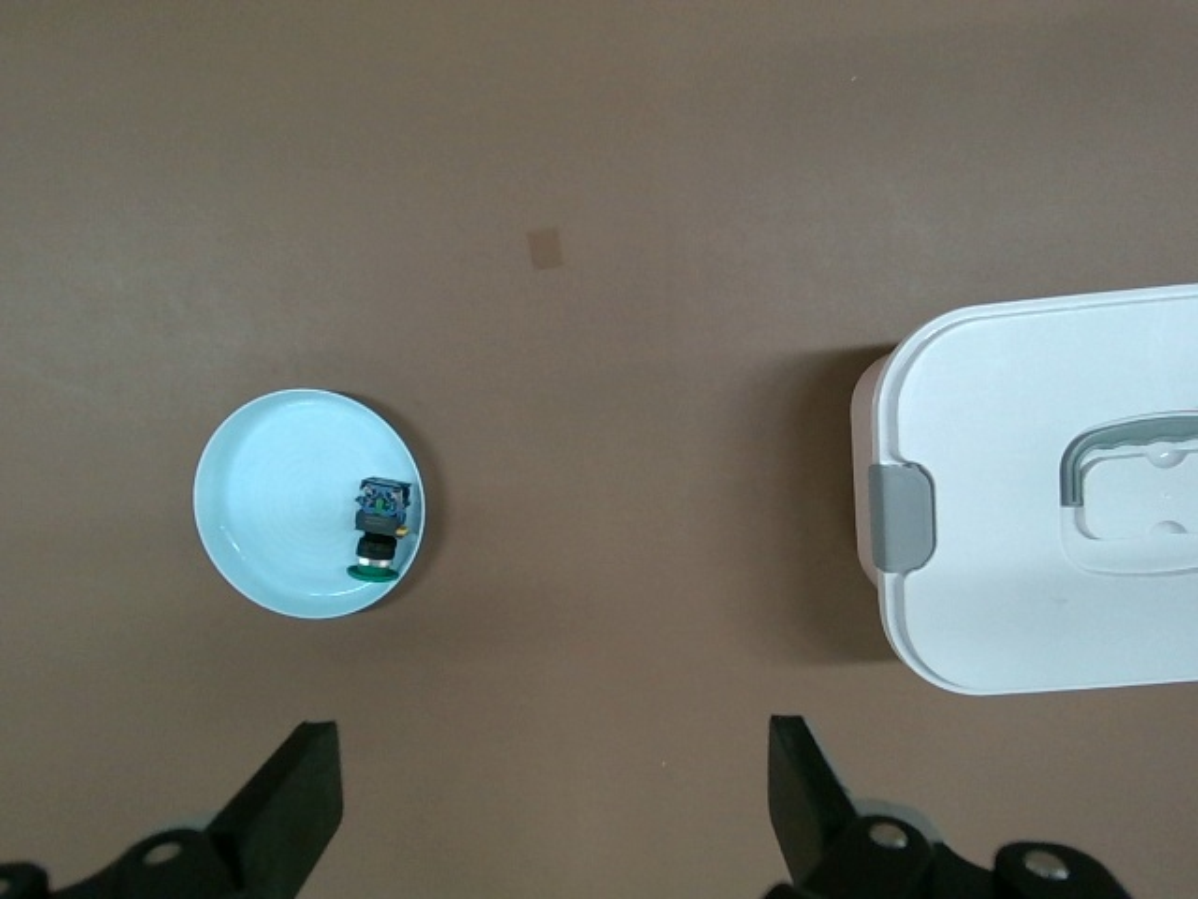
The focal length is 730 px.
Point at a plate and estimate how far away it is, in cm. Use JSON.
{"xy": [272, 499], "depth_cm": 59.1}
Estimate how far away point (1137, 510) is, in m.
0.43
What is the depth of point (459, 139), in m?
0.56
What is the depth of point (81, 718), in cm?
62.0
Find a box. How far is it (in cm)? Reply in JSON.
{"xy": [1049, 506], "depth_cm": 42.7}
